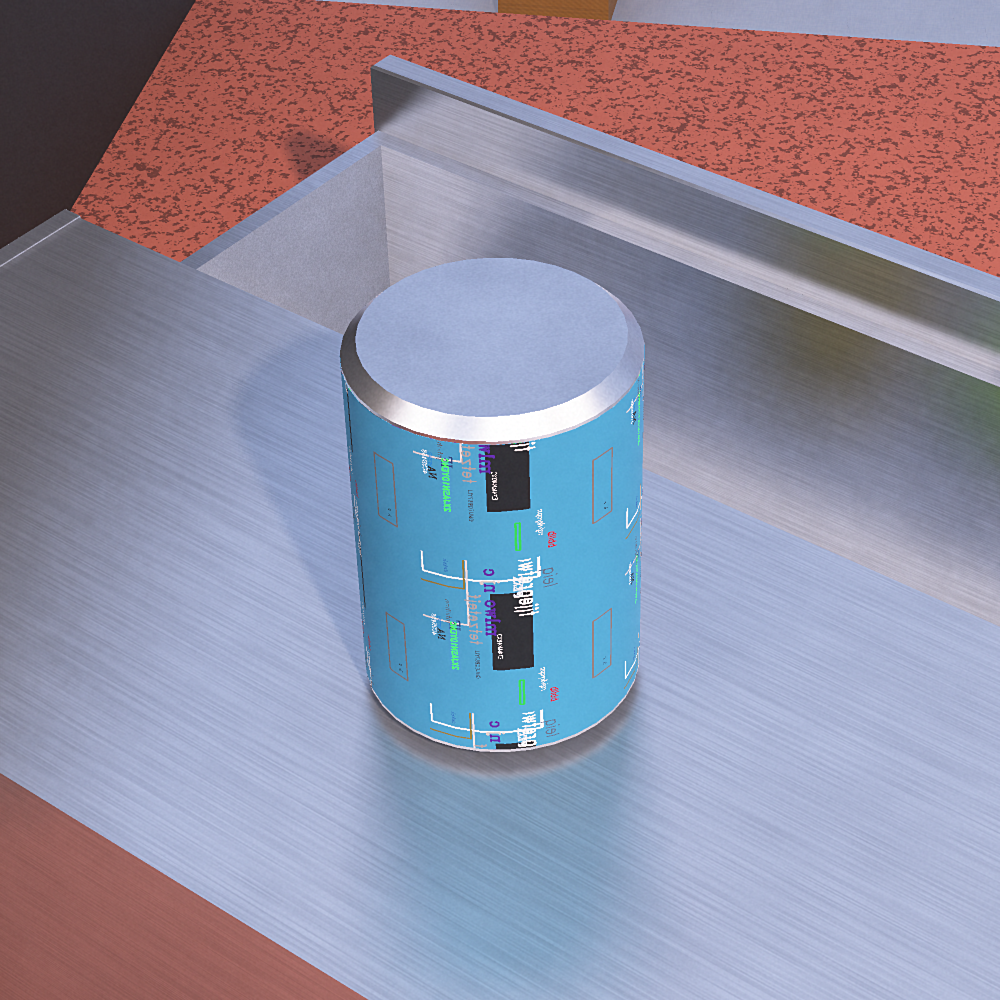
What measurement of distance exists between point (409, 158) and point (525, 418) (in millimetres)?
389

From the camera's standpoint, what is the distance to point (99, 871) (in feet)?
2.03

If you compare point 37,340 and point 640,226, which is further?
point 640,226

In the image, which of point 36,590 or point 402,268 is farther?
point 402,268

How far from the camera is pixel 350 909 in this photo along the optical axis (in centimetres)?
58.5

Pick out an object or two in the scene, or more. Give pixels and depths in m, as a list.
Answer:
- can [497, 500]: 0.565 m

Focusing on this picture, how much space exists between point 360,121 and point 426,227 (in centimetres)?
27.0

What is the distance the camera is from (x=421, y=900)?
0.59m

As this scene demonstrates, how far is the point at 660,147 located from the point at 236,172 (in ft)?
0.68

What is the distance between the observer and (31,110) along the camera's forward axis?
1076 millimetres

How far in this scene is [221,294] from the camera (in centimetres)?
78.9

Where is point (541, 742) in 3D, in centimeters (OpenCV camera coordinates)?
(1.1, 6.3, 61.9)

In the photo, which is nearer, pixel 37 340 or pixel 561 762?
pixel 561 762

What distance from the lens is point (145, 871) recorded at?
0.60 m

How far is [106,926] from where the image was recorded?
0.63 m

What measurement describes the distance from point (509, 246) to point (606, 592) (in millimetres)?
339

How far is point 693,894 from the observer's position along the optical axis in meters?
0.58

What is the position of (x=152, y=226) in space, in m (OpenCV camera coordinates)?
(-0.163, -0.128, 1.125)
